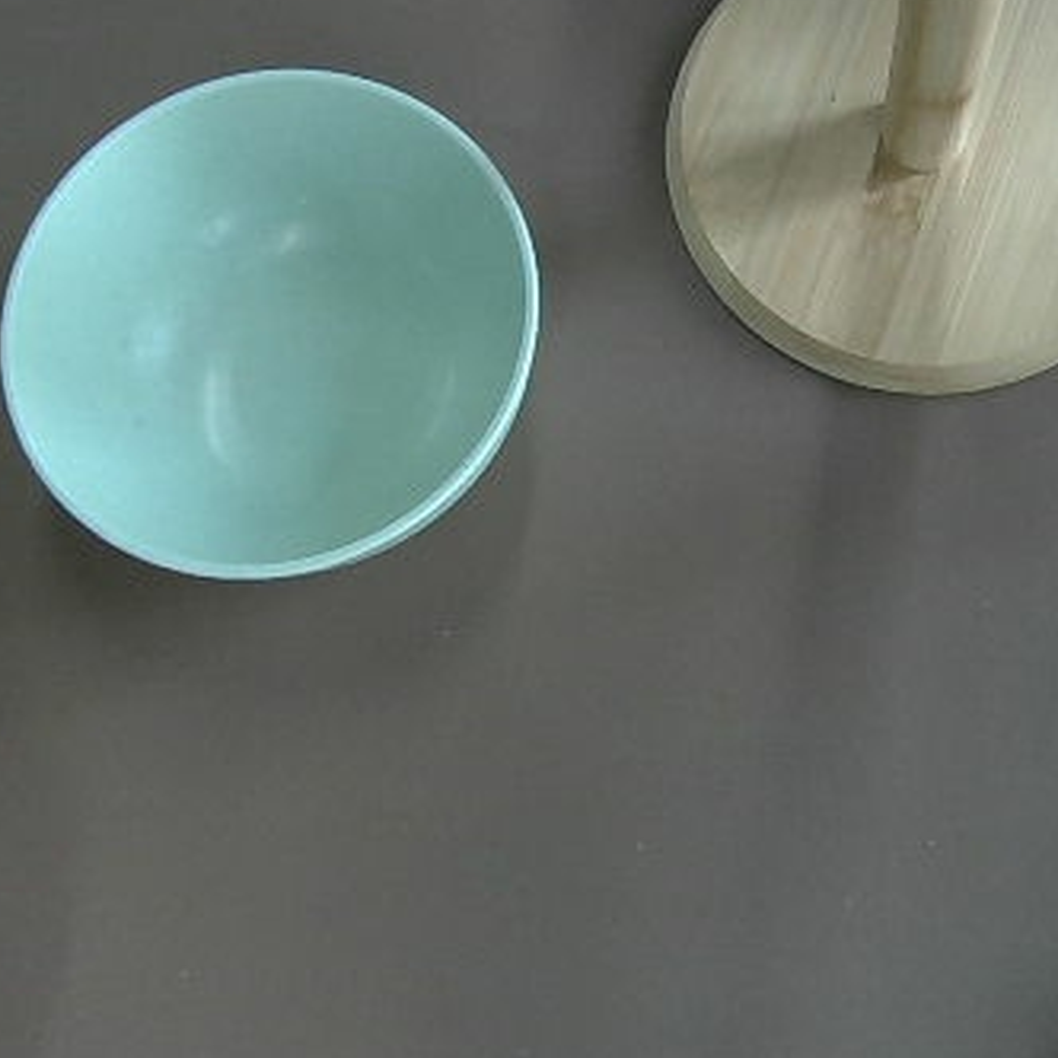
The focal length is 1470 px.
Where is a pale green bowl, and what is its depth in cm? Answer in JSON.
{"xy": [272, 323], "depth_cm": 41.3}
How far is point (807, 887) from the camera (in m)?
0.380
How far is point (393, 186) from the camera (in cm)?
39.6
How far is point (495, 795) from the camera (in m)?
0.388
